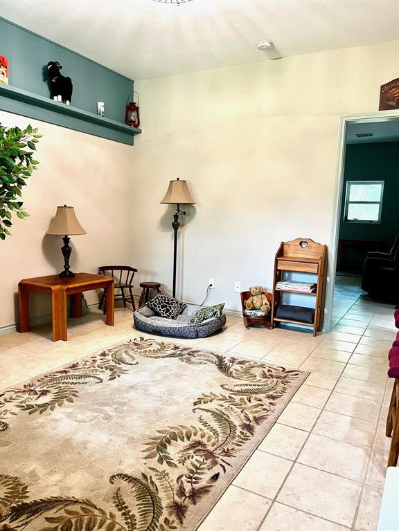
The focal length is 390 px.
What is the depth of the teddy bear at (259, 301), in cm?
418.0
